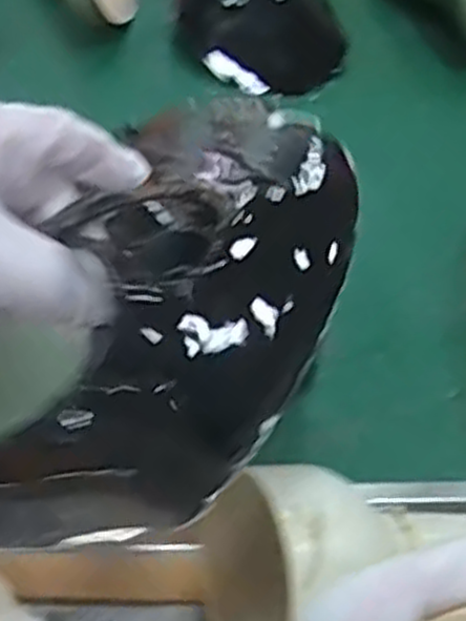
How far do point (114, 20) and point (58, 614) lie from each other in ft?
1.928

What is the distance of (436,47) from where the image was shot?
2.706 ft

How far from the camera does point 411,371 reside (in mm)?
574

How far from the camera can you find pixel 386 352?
0.588 metres

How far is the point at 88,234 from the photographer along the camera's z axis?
0.287 m

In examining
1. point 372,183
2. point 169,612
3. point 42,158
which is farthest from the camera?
point 372,183

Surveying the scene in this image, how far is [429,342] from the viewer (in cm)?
59.6

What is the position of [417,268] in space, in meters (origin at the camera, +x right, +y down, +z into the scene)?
(0.144, -0.032, 0.652)

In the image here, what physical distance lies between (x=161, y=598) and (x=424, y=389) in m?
0.255

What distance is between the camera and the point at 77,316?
267 millimetres

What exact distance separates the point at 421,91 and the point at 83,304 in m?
0.597

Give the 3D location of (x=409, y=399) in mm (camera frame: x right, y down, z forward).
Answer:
(119, 60, 552)

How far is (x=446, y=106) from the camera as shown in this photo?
77.7cm

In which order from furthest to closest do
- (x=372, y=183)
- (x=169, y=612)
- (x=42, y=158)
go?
(x=372, y=183) > (x=169, y=612) > (x=42, y=158)

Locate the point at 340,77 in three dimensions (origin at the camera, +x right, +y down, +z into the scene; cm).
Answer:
(9.9, -21.4, 78.6)

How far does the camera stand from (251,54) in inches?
30.60

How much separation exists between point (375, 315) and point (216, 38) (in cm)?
32.3

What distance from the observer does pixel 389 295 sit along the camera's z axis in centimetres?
63.2

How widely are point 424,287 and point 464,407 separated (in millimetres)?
123

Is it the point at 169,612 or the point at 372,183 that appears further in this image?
the point at 372,183

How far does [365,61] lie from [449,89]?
3.26 inches
